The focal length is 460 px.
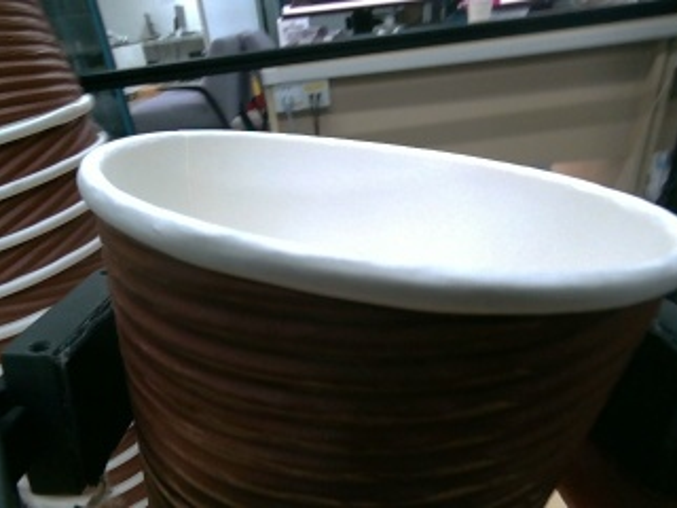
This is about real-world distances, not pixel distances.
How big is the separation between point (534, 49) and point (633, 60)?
1.035 ft

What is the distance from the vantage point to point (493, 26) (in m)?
1.020

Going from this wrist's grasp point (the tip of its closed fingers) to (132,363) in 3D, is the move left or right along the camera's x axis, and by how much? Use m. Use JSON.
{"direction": "left", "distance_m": 0.030}

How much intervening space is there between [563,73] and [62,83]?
5.233 ft

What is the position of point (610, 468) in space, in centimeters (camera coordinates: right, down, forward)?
(4.5, 3.6, 7.9)

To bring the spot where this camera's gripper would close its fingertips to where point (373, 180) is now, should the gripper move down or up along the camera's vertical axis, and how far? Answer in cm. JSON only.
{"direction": "up", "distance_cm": 2.7}

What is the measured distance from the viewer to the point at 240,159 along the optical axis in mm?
113

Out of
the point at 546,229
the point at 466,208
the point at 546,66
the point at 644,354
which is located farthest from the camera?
the point at 546,66

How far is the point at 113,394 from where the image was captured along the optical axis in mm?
73

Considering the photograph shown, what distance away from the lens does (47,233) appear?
0.445 feet

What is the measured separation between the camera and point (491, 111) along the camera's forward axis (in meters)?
1.483

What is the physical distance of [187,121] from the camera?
301.9 centimetres

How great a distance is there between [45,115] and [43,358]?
0.100 meters

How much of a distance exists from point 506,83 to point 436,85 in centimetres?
21.6

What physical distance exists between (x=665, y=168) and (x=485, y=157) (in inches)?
22.69

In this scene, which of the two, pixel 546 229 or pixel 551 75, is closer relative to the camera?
pixel 546 229

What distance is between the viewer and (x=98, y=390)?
0.069m

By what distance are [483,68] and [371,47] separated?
546 millimetres

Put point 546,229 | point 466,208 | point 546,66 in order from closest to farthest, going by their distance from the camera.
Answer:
1. point 546,229
2. point 466,208
3. point 546,66

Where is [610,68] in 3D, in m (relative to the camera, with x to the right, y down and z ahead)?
(0.825, -0.564, 1.443)

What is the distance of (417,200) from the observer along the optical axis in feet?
0.424

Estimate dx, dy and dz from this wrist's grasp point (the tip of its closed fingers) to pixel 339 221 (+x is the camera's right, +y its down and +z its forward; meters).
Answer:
(-0.002, -0.016, 0.023)

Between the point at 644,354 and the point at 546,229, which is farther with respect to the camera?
the point at 546,229

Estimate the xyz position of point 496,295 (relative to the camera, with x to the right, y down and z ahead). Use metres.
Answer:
(0.015, 0.004, 0.045)

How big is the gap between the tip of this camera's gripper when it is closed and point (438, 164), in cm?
4.1

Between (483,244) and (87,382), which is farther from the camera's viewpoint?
(483,244)

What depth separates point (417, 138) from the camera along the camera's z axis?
1.507 metres
